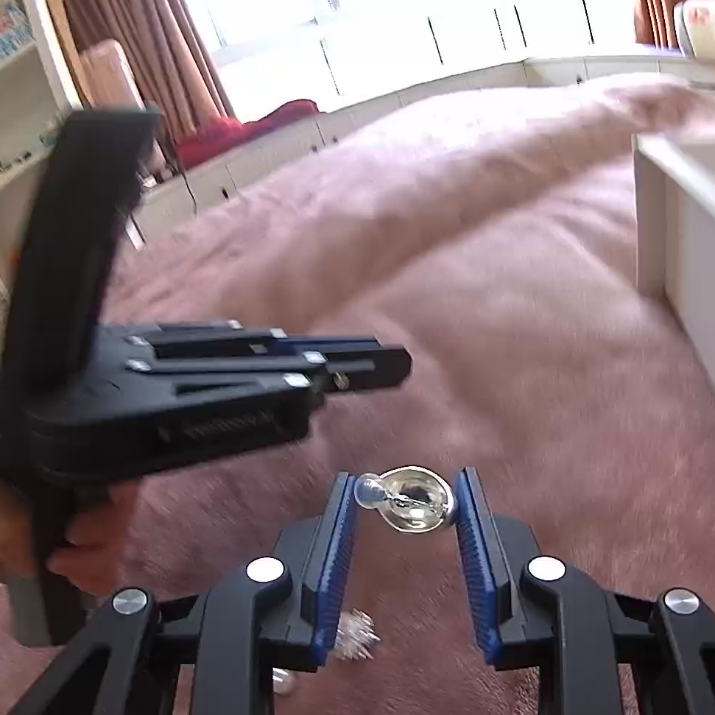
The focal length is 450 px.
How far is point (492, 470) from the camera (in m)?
0.189
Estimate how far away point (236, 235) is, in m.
0.645
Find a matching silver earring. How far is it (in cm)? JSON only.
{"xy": [411, 505], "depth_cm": 12.2}
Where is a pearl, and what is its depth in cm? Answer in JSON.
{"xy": [285, 682], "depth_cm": 14.2}
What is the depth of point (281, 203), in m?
0.694
